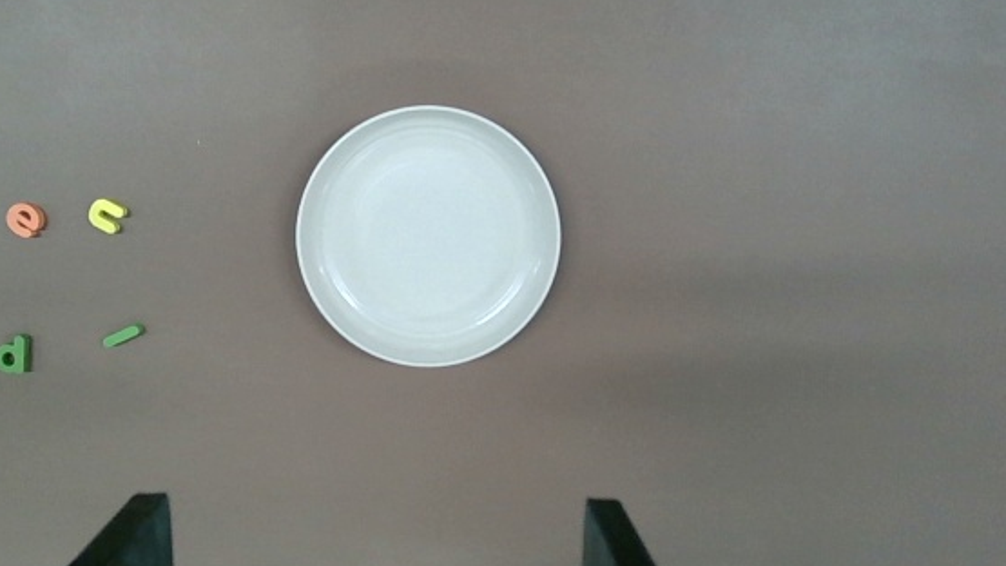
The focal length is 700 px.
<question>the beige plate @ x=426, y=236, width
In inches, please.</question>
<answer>Close to 7.8 in.</answer>
